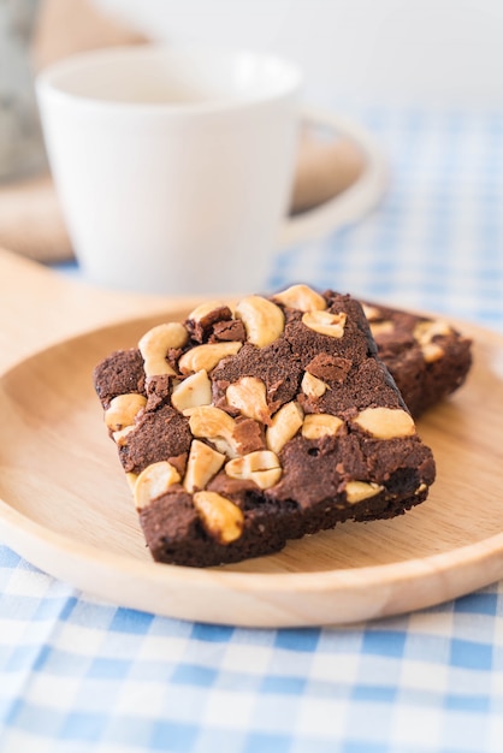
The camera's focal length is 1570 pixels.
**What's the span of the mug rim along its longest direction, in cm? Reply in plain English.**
The overall length of the mug rim works out to 8.4 cm.

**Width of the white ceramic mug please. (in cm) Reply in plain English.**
The physical width of the white ceramic mug comes out to 8.7 cm.

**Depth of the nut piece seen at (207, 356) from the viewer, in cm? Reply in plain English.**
Measured from the camera, the nut piece seen at (207, 356) is 37.5 cm away.

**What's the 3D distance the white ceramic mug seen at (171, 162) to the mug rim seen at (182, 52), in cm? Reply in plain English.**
Taking depth into account, the white ceramic mug seen at (171, 162) and the mug rim seen at (182, 52) are 6.0 cm apart.

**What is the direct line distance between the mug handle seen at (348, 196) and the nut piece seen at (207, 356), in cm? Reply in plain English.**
Going straight from the mug handle seen at (348, 196) to the nut piece seen at (207, 356) covers 18.4 cm.

